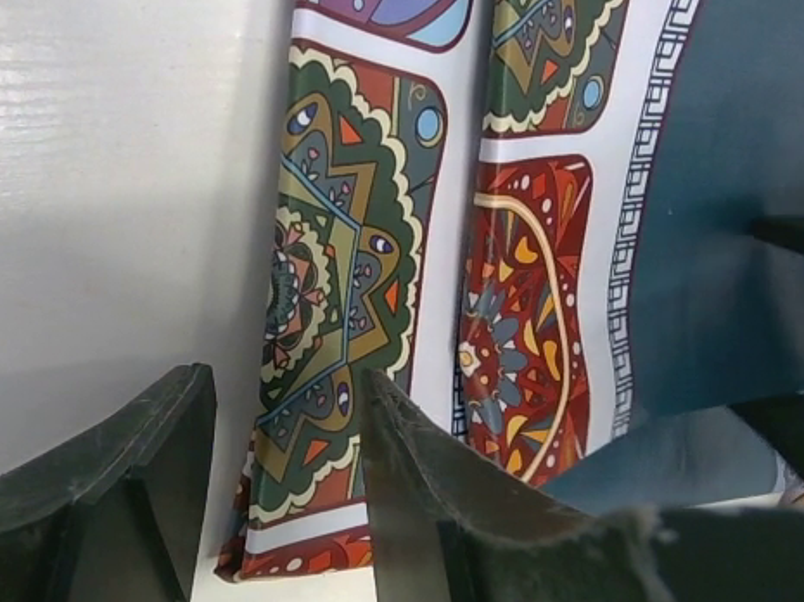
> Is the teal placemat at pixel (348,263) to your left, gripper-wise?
No.
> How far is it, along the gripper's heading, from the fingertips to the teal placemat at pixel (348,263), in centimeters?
Approx. 2.9 cm.
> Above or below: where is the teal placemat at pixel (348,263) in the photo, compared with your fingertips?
Above.
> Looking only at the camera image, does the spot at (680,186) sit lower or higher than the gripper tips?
Higher.
